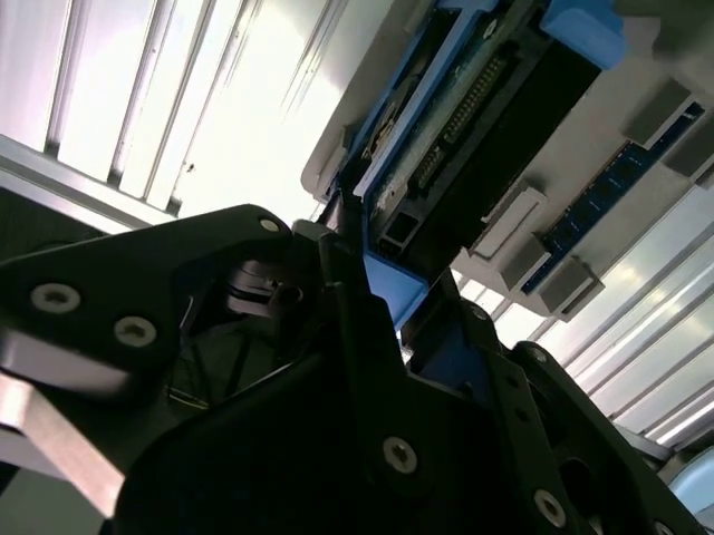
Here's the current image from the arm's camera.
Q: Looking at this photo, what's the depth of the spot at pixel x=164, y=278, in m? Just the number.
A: 0.077
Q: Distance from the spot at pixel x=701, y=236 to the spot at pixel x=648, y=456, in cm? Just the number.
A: 23.4
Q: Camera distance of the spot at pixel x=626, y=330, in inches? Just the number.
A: 13.3
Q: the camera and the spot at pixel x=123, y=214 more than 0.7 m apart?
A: no
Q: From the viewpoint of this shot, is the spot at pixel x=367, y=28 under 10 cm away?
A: no
